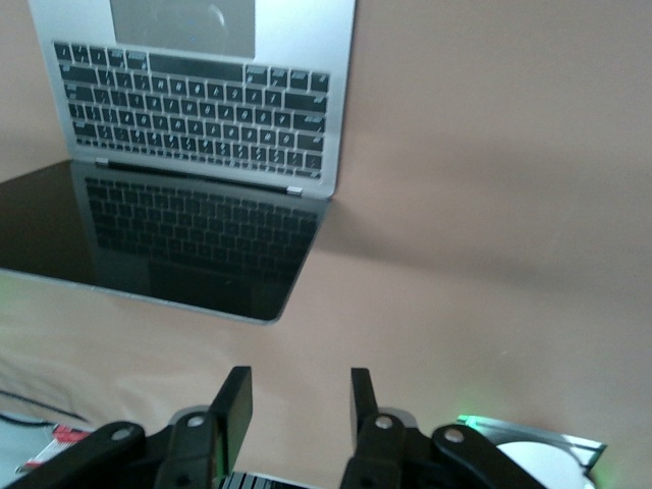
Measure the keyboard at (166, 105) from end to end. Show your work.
True size ≈ 27.2 cm
Endpoints: (66, 93), (325, 126)
Apparent size = √((325 - 66)² + (126 - 93)²) = 261 px
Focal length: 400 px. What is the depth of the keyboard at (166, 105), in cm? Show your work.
Distance = focal length · true size / apparent size = 400 · 27.2 / 261 = 41.7 cm
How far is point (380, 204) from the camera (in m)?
0.413
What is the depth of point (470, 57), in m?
0.336
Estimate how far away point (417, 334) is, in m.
0.488
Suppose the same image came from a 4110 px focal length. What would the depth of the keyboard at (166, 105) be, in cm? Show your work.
Distance = focal length · true size / apparent size = 4110 · 27.2 / 261 = 428.3 cm
